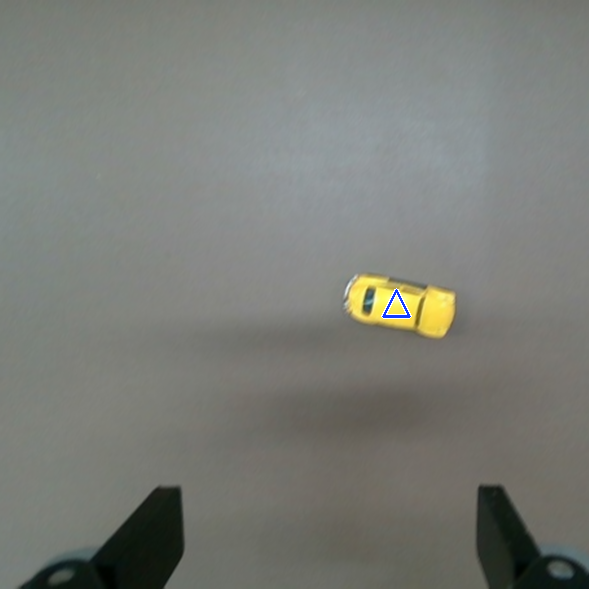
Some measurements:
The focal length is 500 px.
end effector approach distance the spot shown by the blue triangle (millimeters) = 312
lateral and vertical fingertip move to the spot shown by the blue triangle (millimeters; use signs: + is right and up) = [42, 39]
